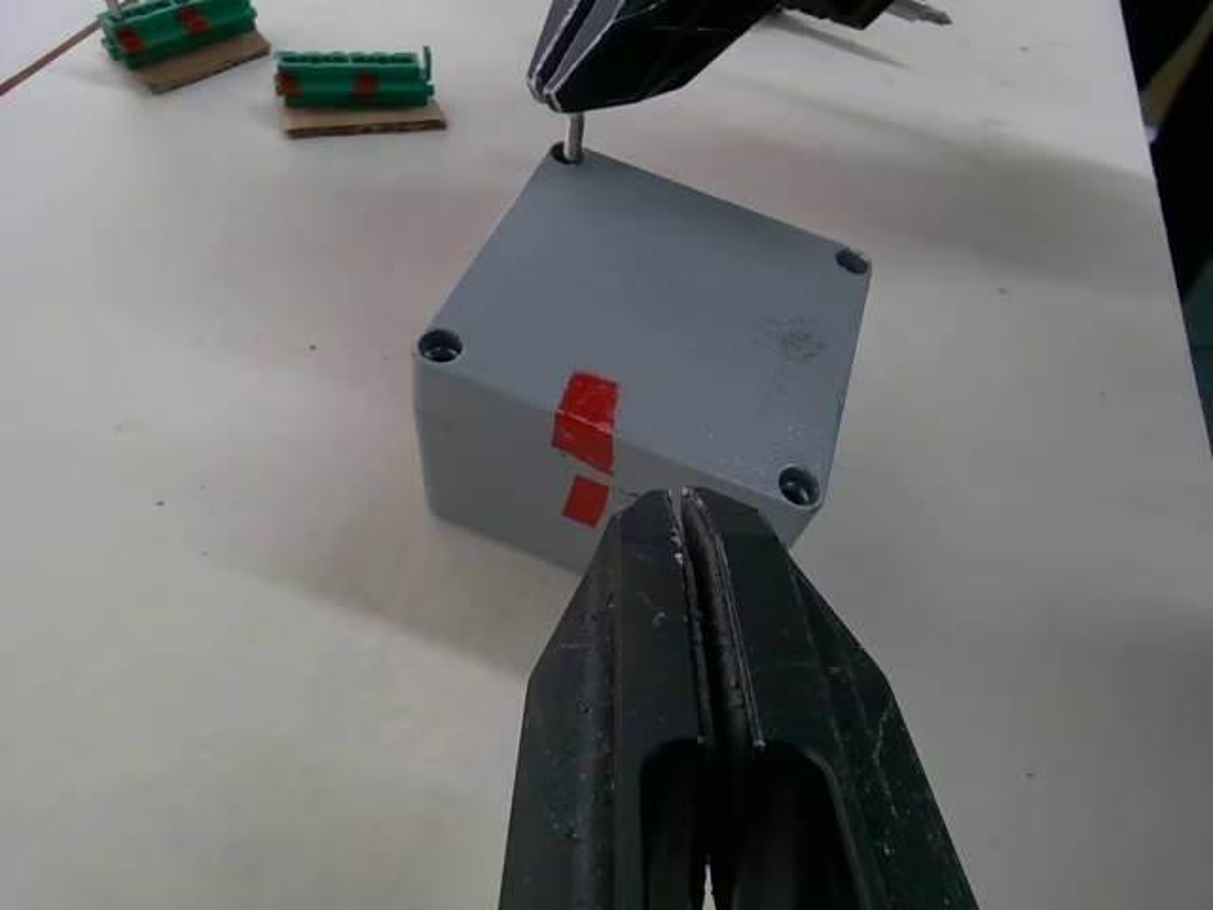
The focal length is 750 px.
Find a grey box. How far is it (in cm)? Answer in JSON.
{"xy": [717, 313], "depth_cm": 14.6}
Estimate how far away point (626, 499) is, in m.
0.139
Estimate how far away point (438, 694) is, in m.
0.153
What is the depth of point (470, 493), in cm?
15.4
